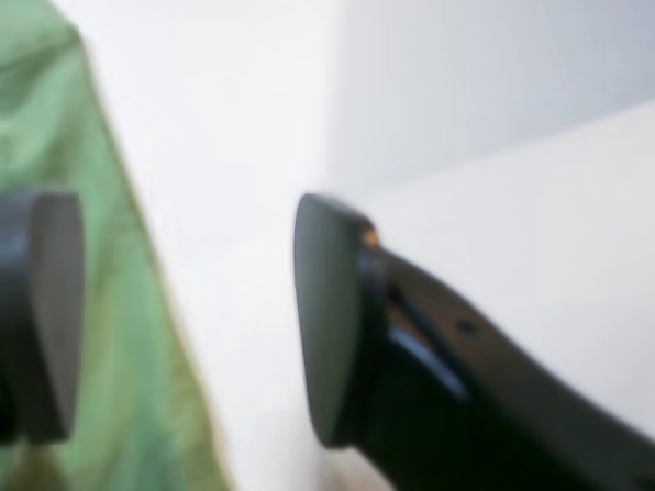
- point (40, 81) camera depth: 19.6 centimeters
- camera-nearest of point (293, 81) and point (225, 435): Point (225, 435)
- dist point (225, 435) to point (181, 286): 4.9 centimeters
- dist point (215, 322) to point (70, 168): 7.1 centimeters
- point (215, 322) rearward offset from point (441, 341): 10.9 centimeters
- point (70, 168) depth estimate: 19.0 centimeters
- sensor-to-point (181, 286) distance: 18.8 centimeters
